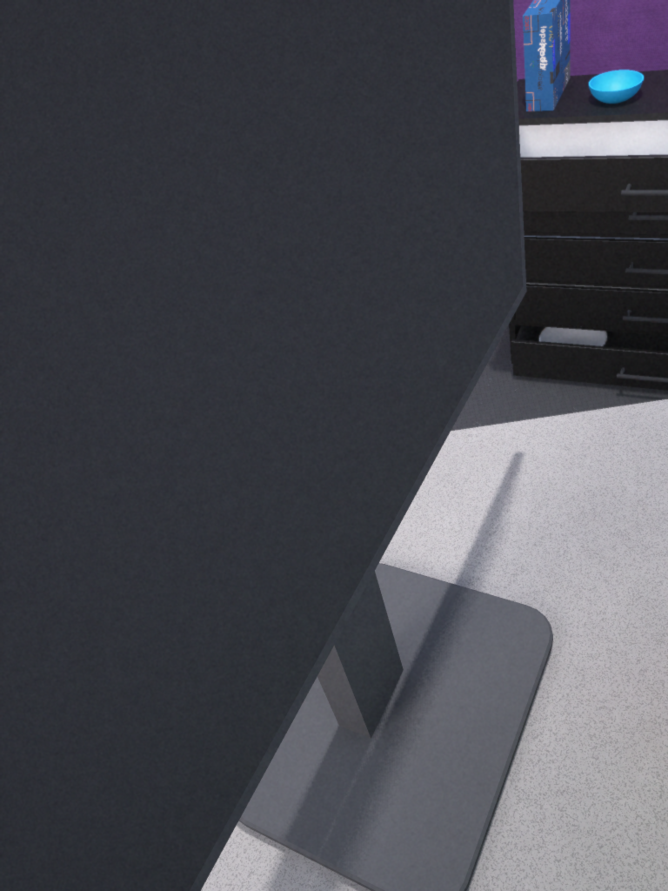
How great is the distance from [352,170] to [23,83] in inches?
6.84

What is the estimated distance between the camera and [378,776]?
1.659 ft

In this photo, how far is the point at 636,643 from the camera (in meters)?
0.544

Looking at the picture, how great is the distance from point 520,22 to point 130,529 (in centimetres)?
301.1

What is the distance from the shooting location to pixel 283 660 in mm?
371

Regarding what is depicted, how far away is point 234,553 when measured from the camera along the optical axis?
315 millimetres

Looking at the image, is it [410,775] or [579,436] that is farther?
[579,436]

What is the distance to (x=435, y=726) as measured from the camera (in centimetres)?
52.1

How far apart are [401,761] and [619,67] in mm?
2865

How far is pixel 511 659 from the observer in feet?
1.785

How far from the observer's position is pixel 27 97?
19.3cm

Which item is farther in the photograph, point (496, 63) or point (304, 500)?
point (496, 63)

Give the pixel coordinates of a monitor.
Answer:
[249,435]

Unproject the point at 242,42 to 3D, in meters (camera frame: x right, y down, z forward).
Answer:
(-0.031, -0.136, 0.260)

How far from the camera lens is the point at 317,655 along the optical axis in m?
0.402

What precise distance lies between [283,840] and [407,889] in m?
0.084

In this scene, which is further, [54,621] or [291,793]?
[291,793]

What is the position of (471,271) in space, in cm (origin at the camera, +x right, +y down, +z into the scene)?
(8.8, -11.1, 49.5)
